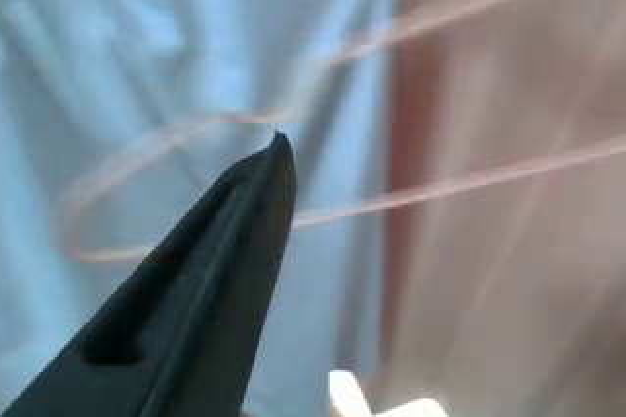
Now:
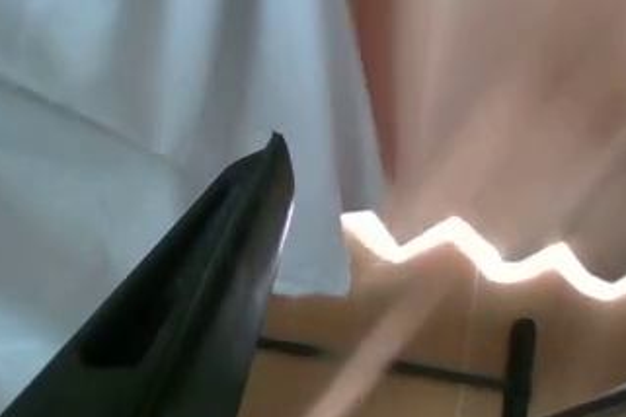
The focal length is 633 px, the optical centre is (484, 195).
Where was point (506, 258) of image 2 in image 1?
out of view
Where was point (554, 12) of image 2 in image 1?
[528, 206]
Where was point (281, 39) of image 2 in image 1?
[328, 162]
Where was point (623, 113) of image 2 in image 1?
[580, 305]
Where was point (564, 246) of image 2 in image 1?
out of view
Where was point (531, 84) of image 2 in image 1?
[506, 268]
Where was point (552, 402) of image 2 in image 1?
out of view
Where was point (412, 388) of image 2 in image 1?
out of view
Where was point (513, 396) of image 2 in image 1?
out of view
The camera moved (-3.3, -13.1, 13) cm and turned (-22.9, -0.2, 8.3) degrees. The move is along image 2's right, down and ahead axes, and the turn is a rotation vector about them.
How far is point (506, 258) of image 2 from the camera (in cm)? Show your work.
Same point in image 1: out of view, so can't triangulate
Depth by eye ≈ 113.9 cm
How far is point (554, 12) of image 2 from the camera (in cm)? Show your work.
Same point in image 1: (528, 206)
Lens distortion: small
With the camera's turn undone = (528, 206) rotated by (22.9, 0.2, -8.3) degrees = (516, -66)
Disparity in y = -66 - 12 = -78 px
Pixels from centre = -66 - 195 = -261 px
Depth = (focal length * move down - pixels from centre * move ahead) / disparity = (633 * (-13.1) - (-261) * 13) / (-78) = (-8292.3 - (-3393)) / (-78) = -4899.3 / (-78) = 62.8 cm
